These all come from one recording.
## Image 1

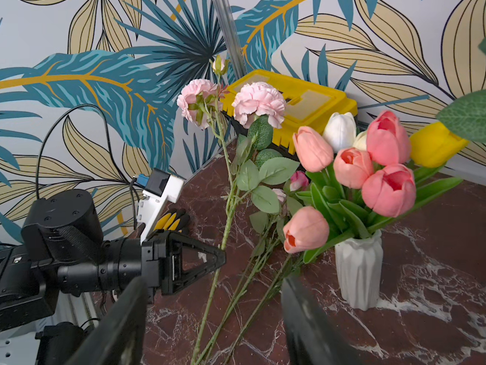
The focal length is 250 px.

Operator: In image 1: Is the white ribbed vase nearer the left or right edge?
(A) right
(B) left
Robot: (A) right
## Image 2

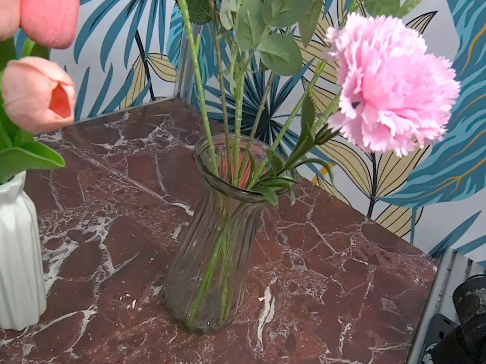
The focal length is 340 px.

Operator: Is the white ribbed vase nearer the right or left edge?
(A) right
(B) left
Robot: (B) left
